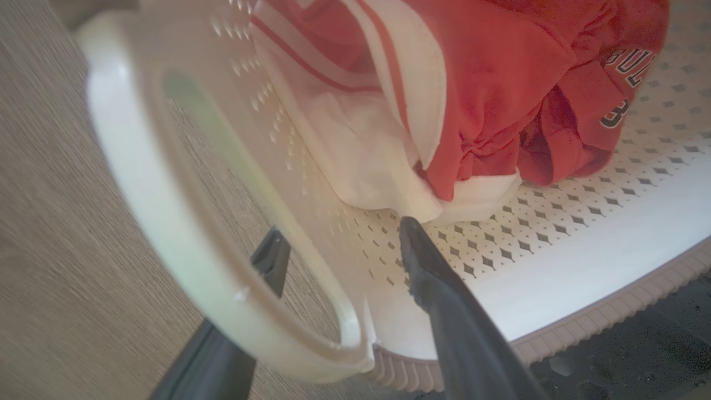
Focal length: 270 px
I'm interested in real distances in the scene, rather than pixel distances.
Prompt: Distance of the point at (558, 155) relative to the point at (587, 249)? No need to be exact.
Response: It's about 56 mm.

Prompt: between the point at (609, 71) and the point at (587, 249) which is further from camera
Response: That would be the point at (609, 71).

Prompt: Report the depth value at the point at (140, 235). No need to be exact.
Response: About 241 mm.

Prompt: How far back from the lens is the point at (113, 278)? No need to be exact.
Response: Maybe 250 mm.

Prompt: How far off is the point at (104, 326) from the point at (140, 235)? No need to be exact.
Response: Somewhere around 119 mm.

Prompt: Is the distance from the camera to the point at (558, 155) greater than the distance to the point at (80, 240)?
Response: No.

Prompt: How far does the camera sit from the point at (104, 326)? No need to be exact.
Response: About 266 mm from the camera.

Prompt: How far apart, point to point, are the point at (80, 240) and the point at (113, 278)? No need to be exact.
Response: Approximately 46 mm.

